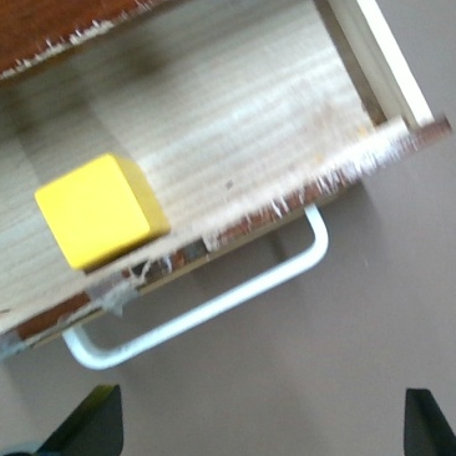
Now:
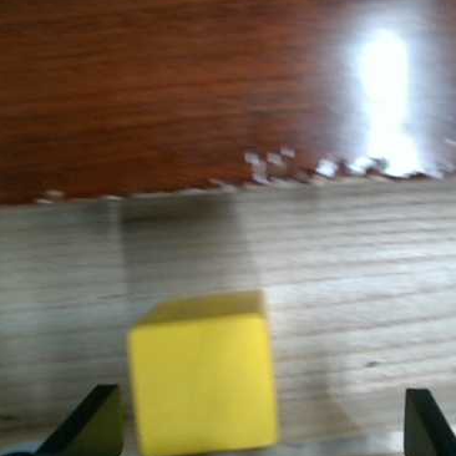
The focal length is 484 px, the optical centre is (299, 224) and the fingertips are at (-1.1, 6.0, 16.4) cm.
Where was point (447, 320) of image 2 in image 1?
[268, 136]
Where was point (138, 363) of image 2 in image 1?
[45, 211]
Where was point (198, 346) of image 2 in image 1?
[77, 187]
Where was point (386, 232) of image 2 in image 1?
[201, 93]
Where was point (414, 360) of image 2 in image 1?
[258, 172]
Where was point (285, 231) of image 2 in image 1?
[135, 119]
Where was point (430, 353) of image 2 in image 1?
[267, 163]
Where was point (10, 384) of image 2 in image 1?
[0, 288]
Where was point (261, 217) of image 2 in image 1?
[115, 114]
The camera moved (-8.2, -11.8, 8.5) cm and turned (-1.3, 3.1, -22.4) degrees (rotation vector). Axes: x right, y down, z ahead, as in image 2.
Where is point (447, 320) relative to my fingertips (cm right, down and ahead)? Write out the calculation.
In image 1: (268, 136)
Lens distortion: small
Corrected for the turn = (268, 136) rotated by (1.3, -3.1, 22.4) degrees = (280, 114)
Disparity in y = 114 - 320 = -206 px
Pixels from centre = 114 - 224 = -110 px
Depth = (focal length × move down - pixels from centre × move ahead) / disparity = (484 × (-11.8) - (-110) × 8.5) / (-206) = (-5711.2 - (-935)) / (-206) = -4776.2 / (-206) = 23.2 cm
Right of the camera = (x - centre x) × depth / focal length = (447 - 299) × 23.2 / 484 = 7.1 cm
Down from the camera = (y - centre y) × depth / focal length = (320 - 224) × 23.2 / 484 = 4.6 cm
Offset = (right, down, depth) - fingertips = (7.1, 4.6, 23.2) - (-1.1, 6.0, 16.4) = (8.2, -1.4, 6.8) cm
Would closing now pinch that exact spot? no
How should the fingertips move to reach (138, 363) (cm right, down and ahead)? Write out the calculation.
In image 1: (45, 211)
Lens distortion: small
Corrected for the turn = (45, 211) rotated by (1.3, -3.1, 22.4) degrees = (38, 96)
Disparity in y = 96 - 363 = -267 px
Pixels from centre = 96 - 224 = -128 px
Depth = (focal length × move down - pixels from centre × move ahead) / disparity = (484 × (-11.8) - (-128) × 8.5) / (-267) = (-5711.2 - (-1088)) / (-267) = -4623.2 / (-267) = 17.3 cm
Right of the camera = (x - centre x) × depth / focal length = (138 - 299) × 17.3 / 484 = -5.8 cm
Down from the camera = (y - centre y) × depth / focal length = (363 - 224) × 17.3 / 484 = 5.0 cm
Offset = (right, down, depth) - fingertips = (-5.8, 5.0, 17.3) - (-1.1, 6.0, 16.4) = (-4.7, -1.0, 0.9) cm
Would closing now pinch that exact spot? maybe
